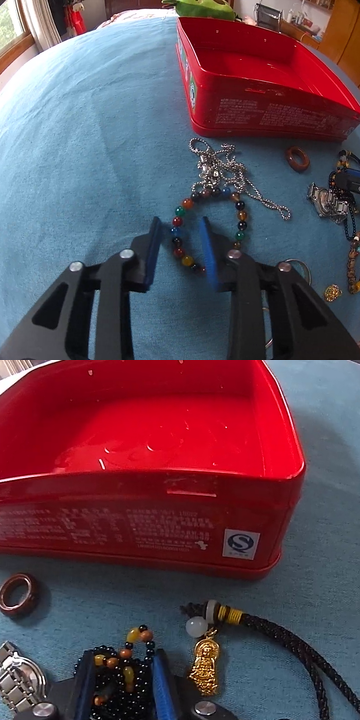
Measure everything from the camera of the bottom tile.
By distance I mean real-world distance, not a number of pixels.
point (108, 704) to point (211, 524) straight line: 3.6in
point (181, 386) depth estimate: 10.4in
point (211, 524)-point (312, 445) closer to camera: point (211, 524)
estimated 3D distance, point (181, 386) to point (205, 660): 10.5in
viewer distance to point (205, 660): 4.4in
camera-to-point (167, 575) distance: 5.6in
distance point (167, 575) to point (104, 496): 2.3in
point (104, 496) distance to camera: 4.0in
